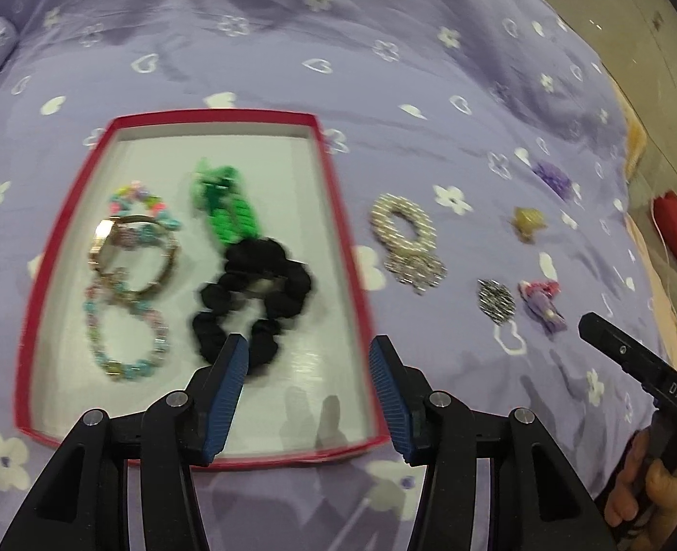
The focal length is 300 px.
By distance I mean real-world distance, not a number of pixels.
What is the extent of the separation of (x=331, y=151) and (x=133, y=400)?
273mm

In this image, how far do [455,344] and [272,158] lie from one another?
220 mm

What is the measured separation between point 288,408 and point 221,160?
0.694 ft

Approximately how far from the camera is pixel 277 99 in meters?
0.304

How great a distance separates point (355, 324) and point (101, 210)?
21.6cm

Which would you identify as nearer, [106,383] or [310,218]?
[106,383]

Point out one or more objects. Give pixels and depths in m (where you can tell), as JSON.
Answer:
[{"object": "gold bangle", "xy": [133, 258]}, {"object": "green hair clip", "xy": [224, 209], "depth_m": 0.194}, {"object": "red-rimmed box", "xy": [322, 226], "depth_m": 0.229}, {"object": "black scrunchie", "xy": [253, 297], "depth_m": 0.182}]

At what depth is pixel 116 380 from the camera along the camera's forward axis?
0.432 feet

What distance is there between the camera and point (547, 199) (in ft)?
1.175

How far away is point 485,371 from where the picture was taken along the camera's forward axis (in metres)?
0.194

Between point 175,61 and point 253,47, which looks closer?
point 175,61

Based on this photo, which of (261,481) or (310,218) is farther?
(310,218)

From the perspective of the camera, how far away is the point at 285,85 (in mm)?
312

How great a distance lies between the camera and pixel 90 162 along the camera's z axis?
177 millimetres

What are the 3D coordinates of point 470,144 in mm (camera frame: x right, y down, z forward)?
(184, -175, 355)

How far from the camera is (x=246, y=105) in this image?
293 millimetres

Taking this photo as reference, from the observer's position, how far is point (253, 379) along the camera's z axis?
15.9 centimetres

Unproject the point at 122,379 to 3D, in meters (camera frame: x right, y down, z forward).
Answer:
(-0.124, 0.063, 0.133)
